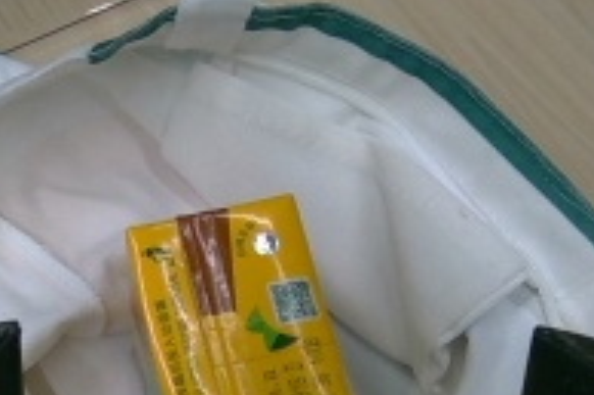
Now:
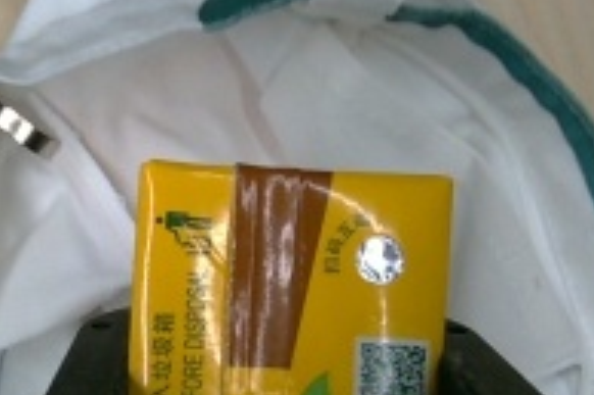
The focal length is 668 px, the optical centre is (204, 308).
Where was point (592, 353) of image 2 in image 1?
[543, 273]
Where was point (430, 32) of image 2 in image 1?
[288, 36]
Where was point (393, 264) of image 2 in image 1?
moved
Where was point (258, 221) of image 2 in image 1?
moved
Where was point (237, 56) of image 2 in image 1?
[131, 119]
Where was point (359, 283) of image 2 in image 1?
moved
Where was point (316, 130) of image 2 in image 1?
[218, 154]
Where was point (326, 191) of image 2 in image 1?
moved
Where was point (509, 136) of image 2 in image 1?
[389, 113]
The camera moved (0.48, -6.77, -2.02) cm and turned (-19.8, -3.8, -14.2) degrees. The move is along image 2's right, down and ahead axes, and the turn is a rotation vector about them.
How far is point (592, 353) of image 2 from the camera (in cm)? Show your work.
Same point in image 1: (543, 273)
Lens distortion: small
Corrected for the turn = (543, 273) rotated by (19.8, 3.8, 14.2) degrees = (651, 127)
Disparity in y = 127 − 353 = -226 px
Pixels from centre = 127 − 308 = -181 px
Depth = (focal length × move down − pixels from centre × move ahead) / disparity = (668 × (-6.77) − (-181) × (-2.02)) / (-226) = (-4522.36 − 365.62) / (-226) = -4887.98 / (-226) = 21.6 cm
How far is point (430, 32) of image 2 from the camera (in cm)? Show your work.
Same point in image 1: (288, 36)
Lens distortion: small
Corrected for the turn = (288, 36) rotated by (19.8, 3.8, 14.2) degrees = (474, -251)
Disparity in y = -251 − 32 = -283 px
Pixels from centre = -251 − 308 = -559 px
Depth = (focal length × move down − pixels from centre × move ahead) / disparity = (668 × (-6.77) − (-559) × (-2.02)) / (-283) = (-4522.36 − 1129.18) / (-283) = -5651.54 / (-283) = 20.0 cm
